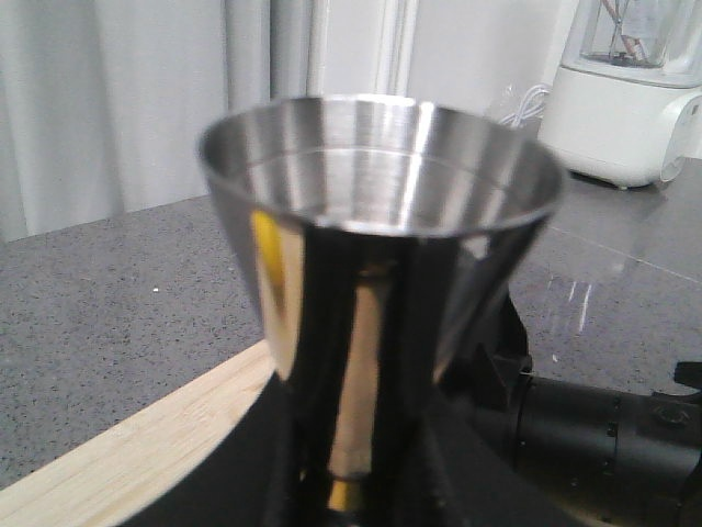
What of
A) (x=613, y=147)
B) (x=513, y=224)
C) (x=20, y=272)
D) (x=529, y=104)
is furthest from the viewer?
(x=529, y=104)

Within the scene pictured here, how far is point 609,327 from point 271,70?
512mm

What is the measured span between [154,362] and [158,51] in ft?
1.169

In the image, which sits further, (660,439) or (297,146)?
(660,439)

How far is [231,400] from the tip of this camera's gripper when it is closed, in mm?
260

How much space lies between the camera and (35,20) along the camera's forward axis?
482 millimetres

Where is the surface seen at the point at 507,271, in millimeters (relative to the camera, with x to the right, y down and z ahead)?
(19, 4, 67)

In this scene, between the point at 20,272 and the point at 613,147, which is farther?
the point at 613,147

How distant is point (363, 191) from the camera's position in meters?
0.107

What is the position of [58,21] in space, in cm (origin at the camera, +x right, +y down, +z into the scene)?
(-27.2, -20.4, 50.6)

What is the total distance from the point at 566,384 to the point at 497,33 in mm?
898

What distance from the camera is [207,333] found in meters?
0.443

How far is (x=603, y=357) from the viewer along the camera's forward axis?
46.5cm

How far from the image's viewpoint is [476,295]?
0.213 ft

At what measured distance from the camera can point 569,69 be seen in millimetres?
864

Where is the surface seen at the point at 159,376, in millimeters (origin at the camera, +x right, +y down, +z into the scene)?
(-139, 97, 394)

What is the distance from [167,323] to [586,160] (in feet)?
2.266

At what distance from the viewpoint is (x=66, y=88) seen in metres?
0.530

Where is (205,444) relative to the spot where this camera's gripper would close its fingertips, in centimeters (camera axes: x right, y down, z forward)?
(-8.6, 8.6, 20.4)

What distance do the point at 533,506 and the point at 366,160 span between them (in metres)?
0.065

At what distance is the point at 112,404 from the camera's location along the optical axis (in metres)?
0.365

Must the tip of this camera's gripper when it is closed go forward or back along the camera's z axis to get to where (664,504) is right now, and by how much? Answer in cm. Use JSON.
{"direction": "forward", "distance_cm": 10.1}

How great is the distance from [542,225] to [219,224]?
577 mm

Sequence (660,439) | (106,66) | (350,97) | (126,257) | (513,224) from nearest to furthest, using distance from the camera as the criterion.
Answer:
1. (513,224)
2. (350,97)
3. (660,439)
4. (126,257)
5. (106,66)

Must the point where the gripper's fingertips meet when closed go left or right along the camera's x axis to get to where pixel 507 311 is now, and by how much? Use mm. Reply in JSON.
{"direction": "right", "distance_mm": 74}

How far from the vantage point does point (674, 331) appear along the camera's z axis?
20.16 inches

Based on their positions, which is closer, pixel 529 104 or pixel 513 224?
pixel 513 224
